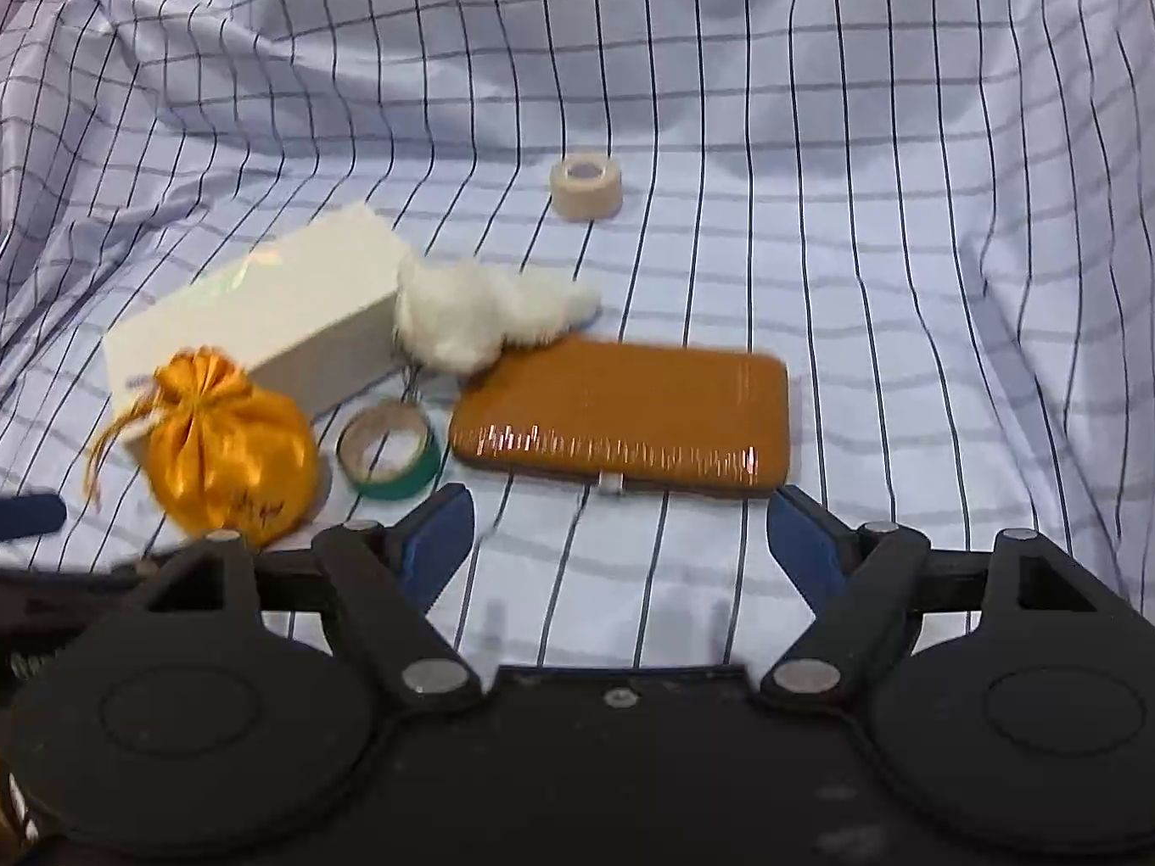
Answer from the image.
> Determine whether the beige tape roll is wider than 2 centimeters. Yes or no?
yes
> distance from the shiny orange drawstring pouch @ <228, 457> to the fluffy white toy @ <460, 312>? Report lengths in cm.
12.1
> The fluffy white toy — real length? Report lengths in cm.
8.8
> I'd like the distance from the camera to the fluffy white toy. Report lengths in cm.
27.6
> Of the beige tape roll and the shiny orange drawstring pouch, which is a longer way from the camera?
beige tape roll
